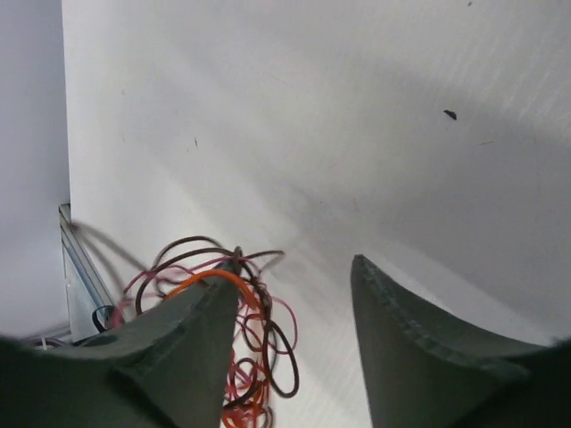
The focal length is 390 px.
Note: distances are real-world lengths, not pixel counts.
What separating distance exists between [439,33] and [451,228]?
0.218ft

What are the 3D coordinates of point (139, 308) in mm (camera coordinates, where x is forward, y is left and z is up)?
(398, 149, -97)

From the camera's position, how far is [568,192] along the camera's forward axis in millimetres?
107

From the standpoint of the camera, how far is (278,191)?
0.202m

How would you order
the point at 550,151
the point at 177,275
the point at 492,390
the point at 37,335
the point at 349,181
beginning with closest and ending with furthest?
the point at 492,390, the point at 550,151, the point at 349,181, the point at 177,275, the point at 37,335

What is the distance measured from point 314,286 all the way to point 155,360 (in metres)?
0.139

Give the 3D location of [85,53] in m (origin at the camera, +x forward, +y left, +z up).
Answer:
(0.392, 0.201, 0.161)

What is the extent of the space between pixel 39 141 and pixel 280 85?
47.9cm

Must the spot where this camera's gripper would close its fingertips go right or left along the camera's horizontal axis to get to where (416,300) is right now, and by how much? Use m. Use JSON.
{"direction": "right", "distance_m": 0.030}

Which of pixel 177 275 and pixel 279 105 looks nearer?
pixel 279 105

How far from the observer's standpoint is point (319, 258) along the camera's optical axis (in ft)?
0.619

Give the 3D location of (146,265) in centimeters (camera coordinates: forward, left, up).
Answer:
(36.5, 13.0, -4.8)

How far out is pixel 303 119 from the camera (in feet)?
0.591

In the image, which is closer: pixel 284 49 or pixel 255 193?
pixel 284 49

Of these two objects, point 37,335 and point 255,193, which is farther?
point 37,335

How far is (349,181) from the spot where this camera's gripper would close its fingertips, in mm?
44

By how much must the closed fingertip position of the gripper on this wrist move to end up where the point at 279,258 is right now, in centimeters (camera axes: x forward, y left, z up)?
(6.3, 0.7, -0.5)

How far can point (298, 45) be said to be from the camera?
174mm

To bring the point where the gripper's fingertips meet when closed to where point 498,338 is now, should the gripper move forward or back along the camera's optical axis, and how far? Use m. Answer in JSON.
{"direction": "back", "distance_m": 0.078}

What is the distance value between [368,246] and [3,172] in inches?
22.01

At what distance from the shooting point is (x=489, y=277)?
12.8 cm

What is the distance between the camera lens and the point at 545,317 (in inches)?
4.62

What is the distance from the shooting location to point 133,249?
15.16 inches

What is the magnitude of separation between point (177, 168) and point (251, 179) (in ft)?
0.295

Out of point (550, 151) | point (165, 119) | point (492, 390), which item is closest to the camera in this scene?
point (492, 390)

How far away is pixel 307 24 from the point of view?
16.8cm

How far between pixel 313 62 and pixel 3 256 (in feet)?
2.083
